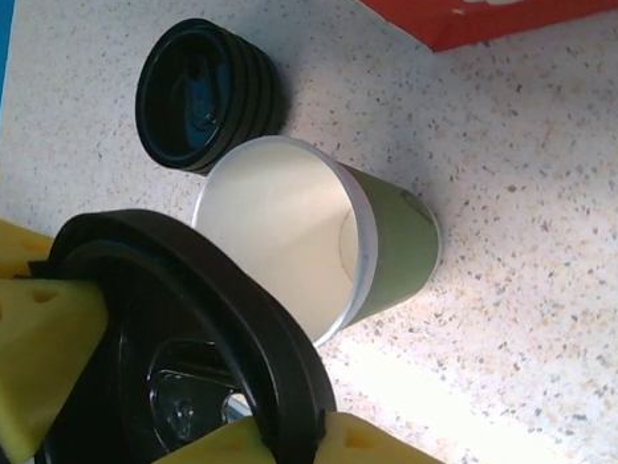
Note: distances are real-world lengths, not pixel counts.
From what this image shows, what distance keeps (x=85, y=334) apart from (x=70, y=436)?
33 millimetres

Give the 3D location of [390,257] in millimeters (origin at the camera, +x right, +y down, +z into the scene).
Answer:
(32, 10, 206)

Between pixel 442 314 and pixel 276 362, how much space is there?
0.214m

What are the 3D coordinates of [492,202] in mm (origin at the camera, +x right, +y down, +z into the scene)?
(91, -15, 262)

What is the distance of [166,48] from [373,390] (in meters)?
0.243

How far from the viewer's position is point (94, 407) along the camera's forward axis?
132 mm

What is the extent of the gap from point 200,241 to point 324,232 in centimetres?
21.1

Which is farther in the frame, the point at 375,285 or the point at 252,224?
the point at 252,224

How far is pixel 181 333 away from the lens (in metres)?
0.121

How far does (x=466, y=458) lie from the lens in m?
0.267

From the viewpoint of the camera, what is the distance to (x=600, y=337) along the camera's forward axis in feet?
0.767

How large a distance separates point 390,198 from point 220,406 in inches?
5.18

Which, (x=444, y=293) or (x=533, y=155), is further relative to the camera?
(x=444, y=293)

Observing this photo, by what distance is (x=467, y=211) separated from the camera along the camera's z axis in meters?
0.270

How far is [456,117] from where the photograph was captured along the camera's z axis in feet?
0.898

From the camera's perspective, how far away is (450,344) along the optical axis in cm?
27.3

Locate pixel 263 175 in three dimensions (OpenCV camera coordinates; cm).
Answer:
(-2.0, -2.5, 22.8)

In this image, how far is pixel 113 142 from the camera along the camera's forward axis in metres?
0.447

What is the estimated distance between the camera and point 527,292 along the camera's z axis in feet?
0.826

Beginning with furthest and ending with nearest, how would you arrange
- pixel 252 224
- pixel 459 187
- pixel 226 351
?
1. pixel 459 187
2. pixel 252 224
3. pixel 226 351

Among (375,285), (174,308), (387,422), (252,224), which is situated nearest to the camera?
(174,308)

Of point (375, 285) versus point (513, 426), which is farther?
point (513, 426)
